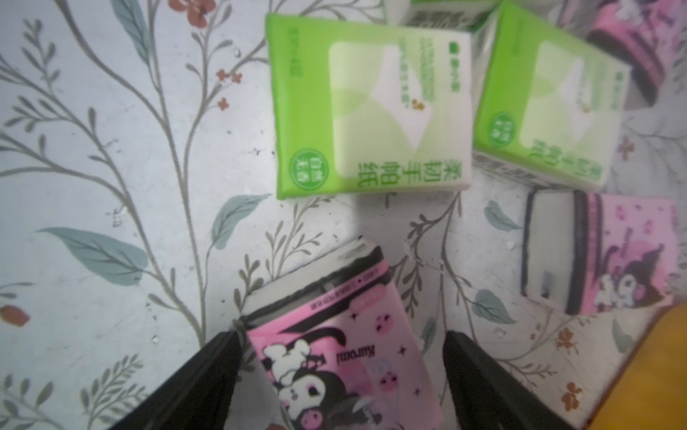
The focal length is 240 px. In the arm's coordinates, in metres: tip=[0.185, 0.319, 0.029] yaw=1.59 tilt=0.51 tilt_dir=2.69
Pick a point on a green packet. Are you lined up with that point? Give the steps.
Green packet: pixel (373, 87)
Going straight down, the gripper lands at: (342, 348)
Error right in the picture ≈ 0.006 m
Error up in the picture ≈ 0.089 m
Picture right, in the arm's axes = (cos(yaw), sin(yaw)) = (cos(1.59), sin(1.59)) = (-0.019, 1.000)
Picture up, in the arm's axes = (-sin(yaw), cos(yaw)) = (-1.000, -0.019)
Move = error right · picture right + error up · picture up = 0.006 · (-0.019, 1.000) + 0.089 · (-1.000, -0.019) = (-0.089, 0.004) m
Goal = tip + move = (0.185, 0.319) + (-0.089, 0.004) = (0.096, 0.323) m
Length of the move = √((-0.089)² + 0.004²) = 0.089 m
Lined up (within 0.02 m)? 0.089 ≥ 0.02, so no
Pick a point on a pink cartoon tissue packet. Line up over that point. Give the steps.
Pink cartoon tissue packet: pixel (332, 339)
Going straight down, the gripper lands at: (342, 348)
Error right in the picture ≈ -0.007 m
Error up in the picture ≈ 0.012 m
Picture right, in the arm's axes = (cos(yaw), sin(yaw)) = (cos(1.59), sin(1.59)) = (-0.019, 1.000)
Picture up, in the arm's axes = (-sin(yaw), cos(yaw)) = (-1.000, -0.019)
Move = error right · picture right + error up · picture up = -0.007 · (-0.019, 1.000) + 0.012 · (-1.000, -0.019) = (-0.012, -0.007) m
Goal = tip + move = (0.185, 0.319) + (-0.012, -0.007) = (0.173, 0.312) m
Length of the move = √((-0.012)² + (-0.007)²) = 0.014 m
Lined up to begin with (within 0.02 m)? 0.014 < 0.02, so yes
